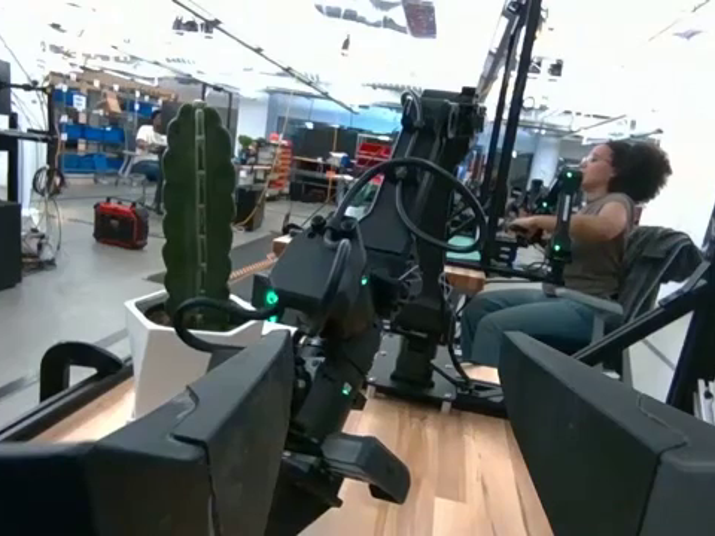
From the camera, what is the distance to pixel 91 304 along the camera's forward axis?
121.18 inches

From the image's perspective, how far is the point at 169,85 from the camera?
5293 mm

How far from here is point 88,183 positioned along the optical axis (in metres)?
5.398

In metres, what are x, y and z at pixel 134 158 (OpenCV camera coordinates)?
(-2.383, -1.171, 5.183)

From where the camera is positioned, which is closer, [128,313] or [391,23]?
[128,313]

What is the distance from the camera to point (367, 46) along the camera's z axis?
5029 millimetres

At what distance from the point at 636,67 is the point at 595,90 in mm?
386

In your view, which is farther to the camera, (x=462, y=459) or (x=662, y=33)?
(x=662, y=33)

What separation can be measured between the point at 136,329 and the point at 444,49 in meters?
5.094

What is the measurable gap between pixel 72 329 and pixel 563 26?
4.750 m

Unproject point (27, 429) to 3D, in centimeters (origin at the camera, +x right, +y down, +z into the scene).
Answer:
(-33.9, 16.6, 49.5)

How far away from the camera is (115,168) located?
17.059ft

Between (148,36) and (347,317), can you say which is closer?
(347,317)

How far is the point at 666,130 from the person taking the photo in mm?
4345

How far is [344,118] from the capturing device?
5312 millimetres

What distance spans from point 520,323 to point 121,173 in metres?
4.891

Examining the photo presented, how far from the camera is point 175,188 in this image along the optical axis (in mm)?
487
